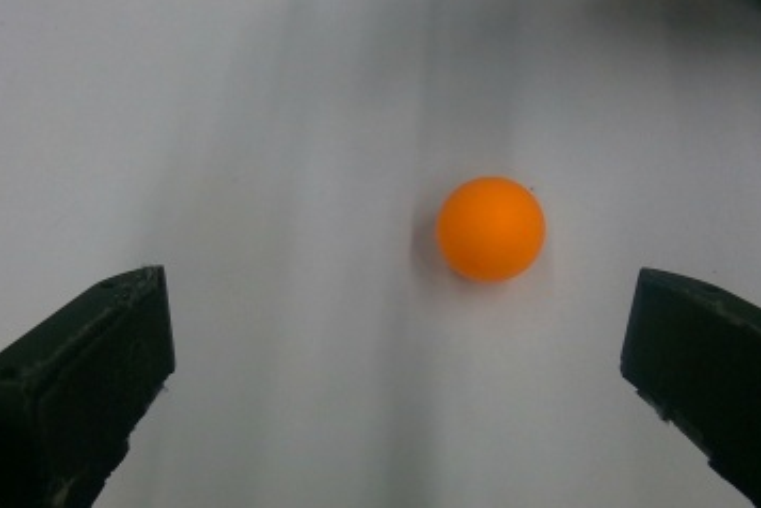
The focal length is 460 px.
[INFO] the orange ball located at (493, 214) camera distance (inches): 6.5
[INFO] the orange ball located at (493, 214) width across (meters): 0.038
